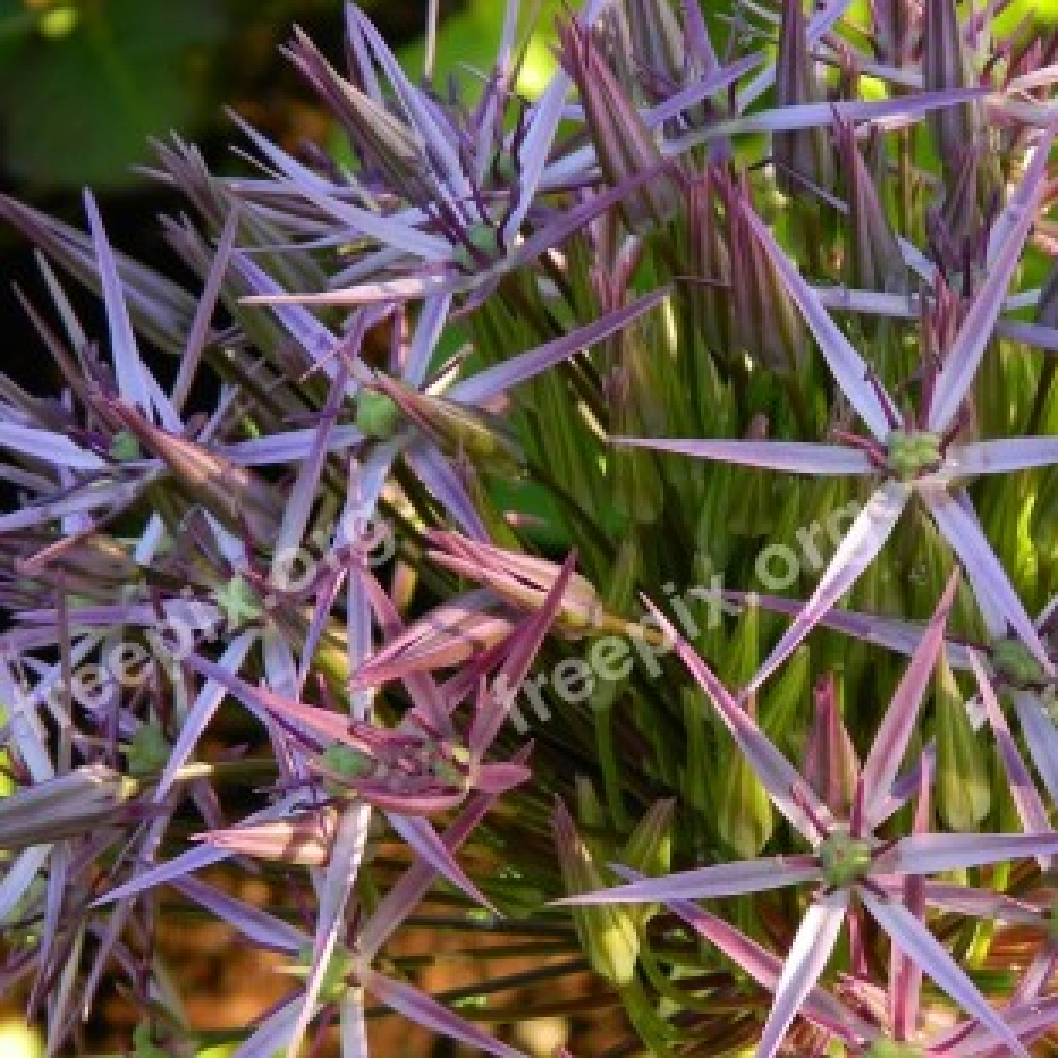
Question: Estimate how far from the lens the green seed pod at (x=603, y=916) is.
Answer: Depth: 269 millimetres.

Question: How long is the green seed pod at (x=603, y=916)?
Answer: Maybe 14 millimetres.

